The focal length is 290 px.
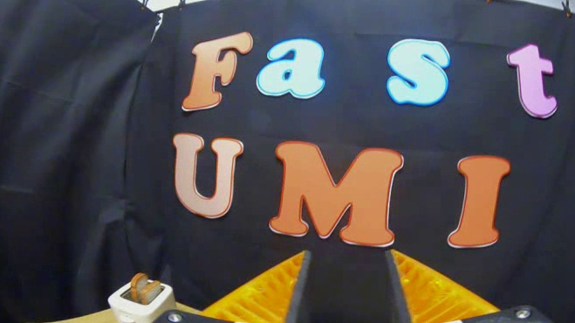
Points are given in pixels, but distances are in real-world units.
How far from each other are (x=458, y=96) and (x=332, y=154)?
424 millimetres

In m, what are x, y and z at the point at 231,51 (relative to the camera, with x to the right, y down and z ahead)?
(-0.230, -0.467, 1.001)

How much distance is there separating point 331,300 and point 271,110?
70.2 cm

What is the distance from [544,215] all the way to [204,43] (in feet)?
4.644

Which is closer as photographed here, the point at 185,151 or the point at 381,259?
the point at 381,259

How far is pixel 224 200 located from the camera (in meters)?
0.921

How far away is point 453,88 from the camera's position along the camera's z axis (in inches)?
28.09

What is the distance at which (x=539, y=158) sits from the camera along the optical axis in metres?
0.600

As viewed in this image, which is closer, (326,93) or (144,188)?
(326,93)

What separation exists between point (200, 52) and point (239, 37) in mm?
186

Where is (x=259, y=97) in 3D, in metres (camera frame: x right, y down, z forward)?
(-0.098, -0.239, 0.923)

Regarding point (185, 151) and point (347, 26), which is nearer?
point (347, 26)

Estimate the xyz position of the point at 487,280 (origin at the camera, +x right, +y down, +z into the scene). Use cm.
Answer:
(54.7, 42.6, 61.6)

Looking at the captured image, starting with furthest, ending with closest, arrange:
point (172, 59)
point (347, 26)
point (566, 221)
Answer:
point (172, 59) → point (347, 26) → point (566, 221)

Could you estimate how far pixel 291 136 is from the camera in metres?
0.863

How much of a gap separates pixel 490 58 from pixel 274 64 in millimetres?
725

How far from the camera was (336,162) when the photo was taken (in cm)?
80.1

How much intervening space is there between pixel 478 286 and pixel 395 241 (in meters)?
0.317

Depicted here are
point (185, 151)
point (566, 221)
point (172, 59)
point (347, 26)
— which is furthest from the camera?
point (172, 59)

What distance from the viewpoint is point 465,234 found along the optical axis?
655 millimetres

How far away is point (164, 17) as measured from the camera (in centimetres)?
120.8

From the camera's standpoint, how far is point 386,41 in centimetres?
80.0

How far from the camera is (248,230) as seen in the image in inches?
34.82
